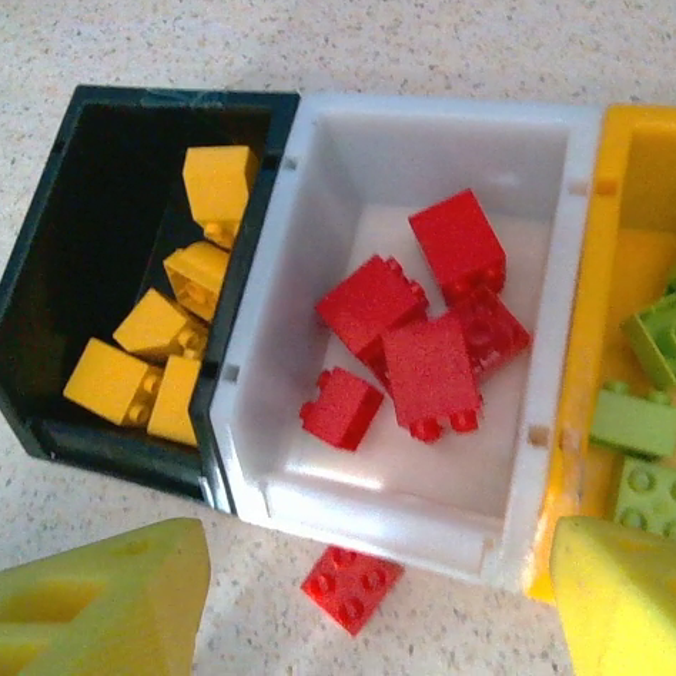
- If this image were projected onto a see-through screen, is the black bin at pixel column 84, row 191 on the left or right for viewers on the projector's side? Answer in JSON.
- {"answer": "left"}
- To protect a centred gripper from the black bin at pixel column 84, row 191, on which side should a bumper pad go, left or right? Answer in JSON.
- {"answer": "left"}
